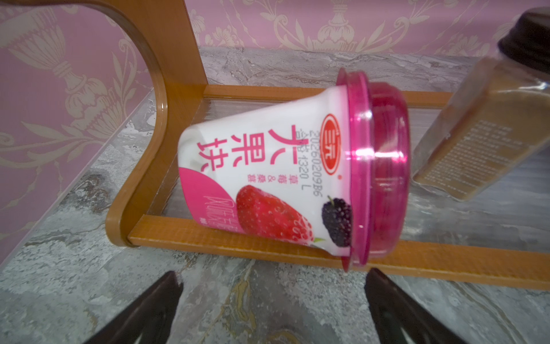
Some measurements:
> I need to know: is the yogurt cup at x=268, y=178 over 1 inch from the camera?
yep
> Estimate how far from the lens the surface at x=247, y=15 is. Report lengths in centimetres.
34.1 centimetres
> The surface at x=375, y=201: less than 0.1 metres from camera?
yep
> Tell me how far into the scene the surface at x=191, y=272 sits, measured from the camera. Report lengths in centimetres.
14.4 centimetres
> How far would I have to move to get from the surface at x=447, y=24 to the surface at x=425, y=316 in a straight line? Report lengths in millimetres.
425 millimetres
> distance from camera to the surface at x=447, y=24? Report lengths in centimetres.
30.8 centimetres
